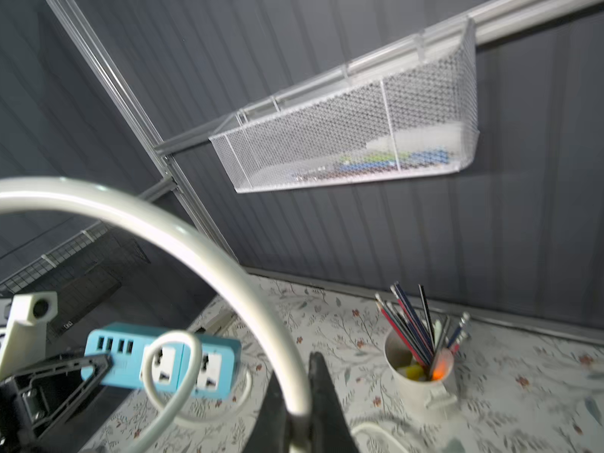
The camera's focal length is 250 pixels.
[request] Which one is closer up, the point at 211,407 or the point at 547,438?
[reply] point at 547,438
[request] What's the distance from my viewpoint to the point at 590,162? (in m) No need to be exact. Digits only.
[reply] 0.29
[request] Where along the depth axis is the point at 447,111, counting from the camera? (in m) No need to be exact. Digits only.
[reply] 0.26
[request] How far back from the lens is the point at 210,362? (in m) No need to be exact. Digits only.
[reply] 0.27
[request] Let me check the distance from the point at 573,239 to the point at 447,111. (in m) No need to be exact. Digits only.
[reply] 0.28
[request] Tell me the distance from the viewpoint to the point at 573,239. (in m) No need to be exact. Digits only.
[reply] 0.35
